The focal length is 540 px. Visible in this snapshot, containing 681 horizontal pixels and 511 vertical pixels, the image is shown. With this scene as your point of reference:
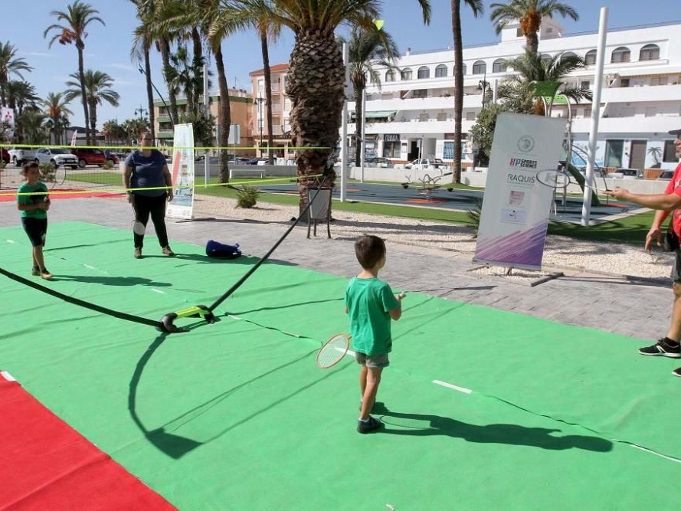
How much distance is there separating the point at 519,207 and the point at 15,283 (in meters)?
7.16

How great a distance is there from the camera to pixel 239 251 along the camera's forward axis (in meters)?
9.47

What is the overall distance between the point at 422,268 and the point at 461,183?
24.4 meters

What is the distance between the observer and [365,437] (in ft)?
11.9

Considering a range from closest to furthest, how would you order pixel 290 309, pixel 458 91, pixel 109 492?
pixel 109 492 < pixel 290 309 < pixel 458 91

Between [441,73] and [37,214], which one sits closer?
[37,214]

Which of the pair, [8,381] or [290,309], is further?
[290,309]

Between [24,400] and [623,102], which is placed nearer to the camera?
[24,400]

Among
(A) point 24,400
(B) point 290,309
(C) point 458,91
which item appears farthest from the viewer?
(C) point 458,91

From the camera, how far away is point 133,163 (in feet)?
28.7

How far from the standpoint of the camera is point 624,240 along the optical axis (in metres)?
12.0

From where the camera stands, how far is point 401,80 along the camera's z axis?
69.4 metres

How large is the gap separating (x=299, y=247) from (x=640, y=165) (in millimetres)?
47206

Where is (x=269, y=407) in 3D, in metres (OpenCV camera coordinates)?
(-0.53, 1.13, 4.03)

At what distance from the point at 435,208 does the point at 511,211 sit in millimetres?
10981

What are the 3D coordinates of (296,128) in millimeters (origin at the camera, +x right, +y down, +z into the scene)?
(-1135, -3243, 13792)

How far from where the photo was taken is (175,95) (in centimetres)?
3618

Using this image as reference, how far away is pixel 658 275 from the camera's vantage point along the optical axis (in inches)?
336

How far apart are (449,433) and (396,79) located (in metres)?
71.3

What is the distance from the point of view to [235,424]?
3788mm

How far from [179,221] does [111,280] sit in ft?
20.5

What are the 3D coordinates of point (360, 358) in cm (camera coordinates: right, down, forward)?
(13, 68, 361)

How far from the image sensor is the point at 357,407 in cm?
404
